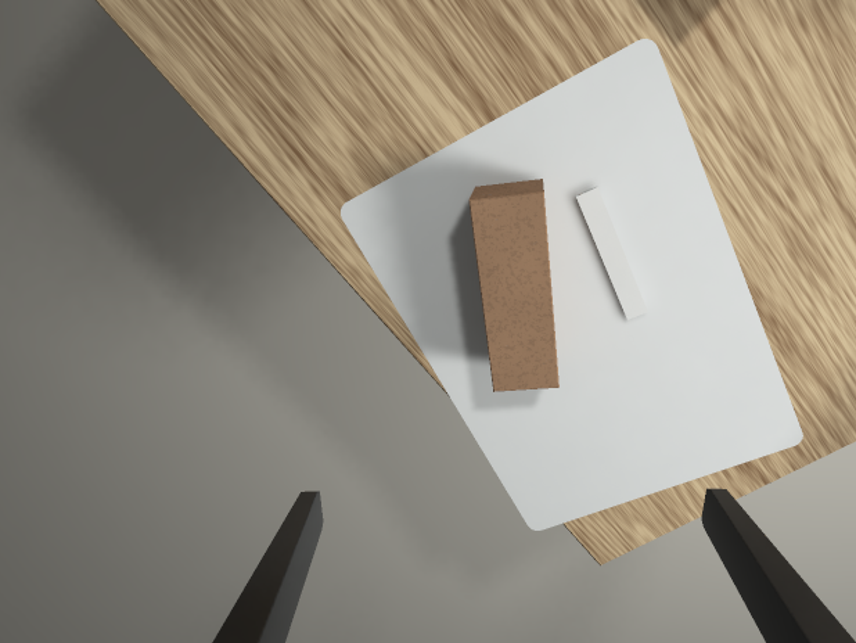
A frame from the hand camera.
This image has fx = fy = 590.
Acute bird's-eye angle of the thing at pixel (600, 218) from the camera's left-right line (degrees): 62
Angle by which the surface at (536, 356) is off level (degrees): 0
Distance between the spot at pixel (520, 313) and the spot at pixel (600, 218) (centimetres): 8.4
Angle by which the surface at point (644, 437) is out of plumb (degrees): 90
